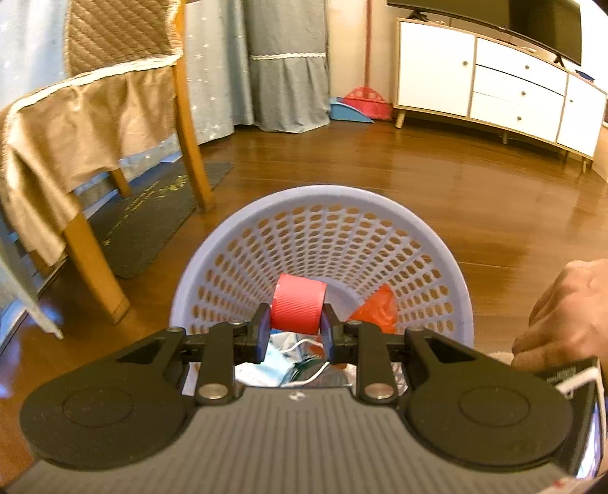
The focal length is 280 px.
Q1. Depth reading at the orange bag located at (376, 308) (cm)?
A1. 29.3 centimeters.

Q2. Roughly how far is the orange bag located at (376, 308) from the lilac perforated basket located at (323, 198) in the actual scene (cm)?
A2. 14.2 centimeters.

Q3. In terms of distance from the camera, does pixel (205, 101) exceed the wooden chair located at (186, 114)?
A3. Yes.

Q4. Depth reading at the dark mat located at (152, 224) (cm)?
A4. 69.6 centimeters.

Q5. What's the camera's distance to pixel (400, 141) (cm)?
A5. 113.6 centimeters.

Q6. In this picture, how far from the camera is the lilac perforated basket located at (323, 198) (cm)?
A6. 22.2 centimeters.

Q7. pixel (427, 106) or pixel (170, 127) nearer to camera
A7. Pixel (170, 127).

